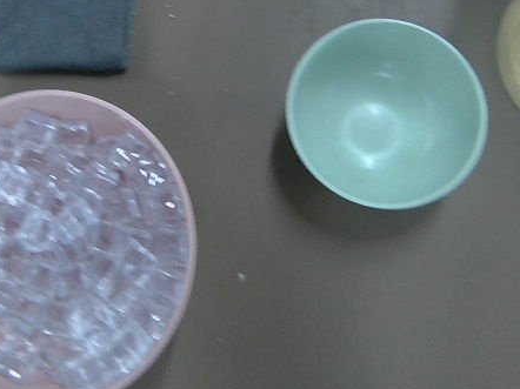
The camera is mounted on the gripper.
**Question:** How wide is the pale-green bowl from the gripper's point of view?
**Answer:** 13.5 cm.

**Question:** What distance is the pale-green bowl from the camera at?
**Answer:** 42.3 cm.

